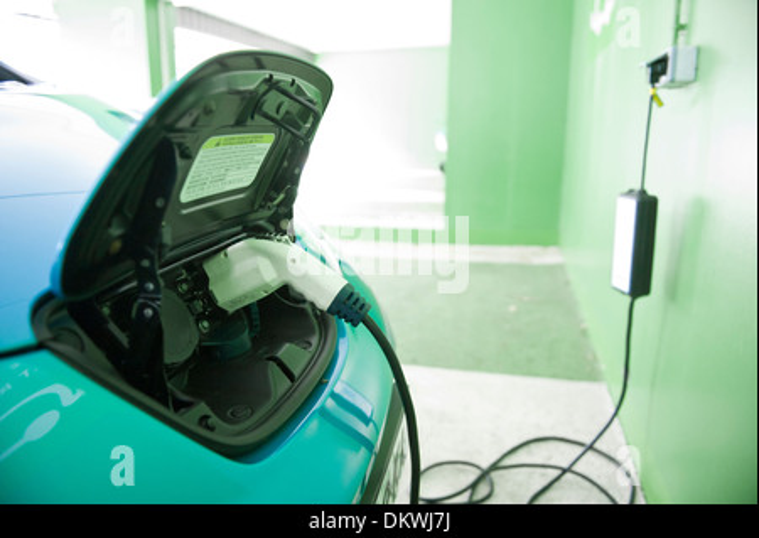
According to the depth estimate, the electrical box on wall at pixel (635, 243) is 1.62 m from the camera.
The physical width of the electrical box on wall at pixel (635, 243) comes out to 0.09 m.
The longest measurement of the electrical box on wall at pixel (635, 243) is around 0.25 m.
